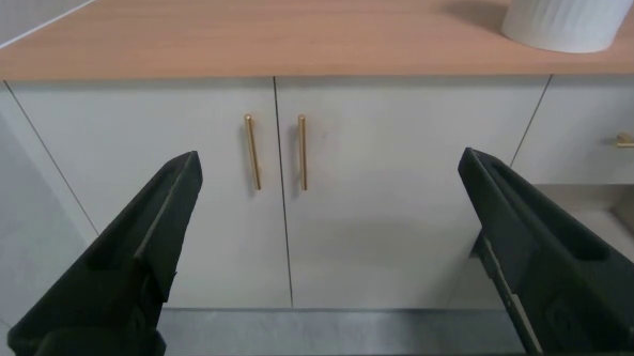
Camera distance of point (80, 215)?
67.2 centimeters
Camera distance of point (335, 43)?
55.2 centimeters
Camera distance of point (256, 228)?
72.6 centimeters
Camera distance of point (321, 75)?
48.8 centimeters
